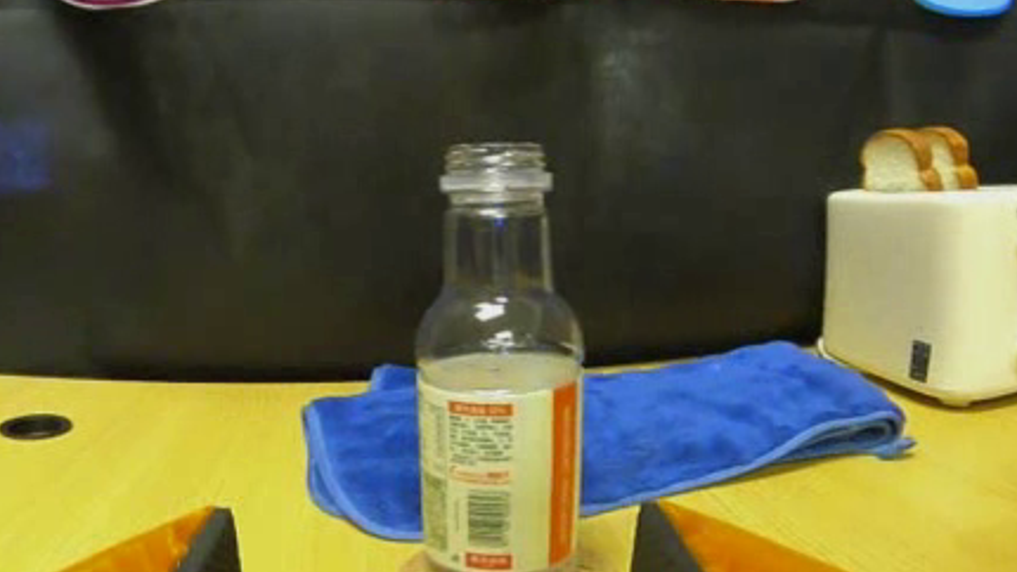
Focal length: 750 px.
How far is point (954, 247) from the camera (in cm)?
40.0
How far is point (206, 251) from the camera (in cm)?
55.1
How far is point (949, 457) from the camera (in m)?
0.331
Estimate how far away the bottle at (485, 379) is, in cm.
24.7
